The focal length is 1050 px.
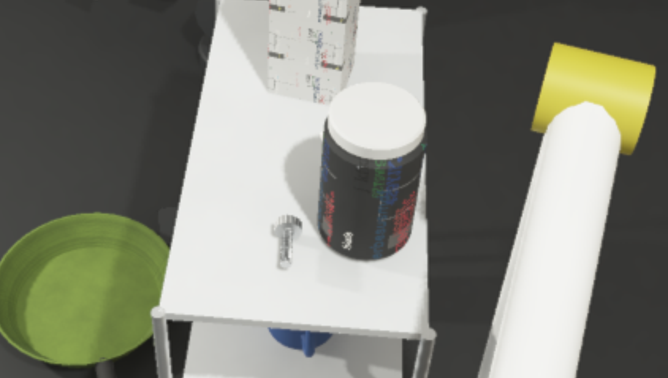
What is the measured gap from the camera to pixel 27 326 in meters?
1.350

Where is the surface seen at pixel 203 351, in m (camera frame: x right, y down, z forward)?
(-0.134, 0.166, 1.084)

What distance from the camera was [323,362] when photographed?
3.559ft

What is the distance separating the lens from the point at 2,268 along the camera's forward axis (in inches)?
53.65

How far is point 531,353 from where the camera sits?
0.602 meters

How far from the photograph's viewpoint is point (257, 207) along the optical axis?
935mm

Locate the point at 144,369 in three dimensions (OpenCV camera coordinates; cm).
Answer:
(-23.7, 22.5, 132.4)

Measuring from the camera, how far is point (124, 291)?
139.5cm

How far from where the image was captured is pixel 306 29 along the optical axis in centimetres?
96.4

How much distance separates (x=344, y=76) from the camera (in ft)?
3.336

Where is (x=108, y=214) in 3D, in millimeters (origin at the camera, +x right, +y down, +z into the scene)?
(-308, 35, 1429)

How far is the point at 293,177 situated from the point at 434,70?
0.818 meters

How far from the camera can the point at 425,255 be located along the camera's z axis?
0.910 meters
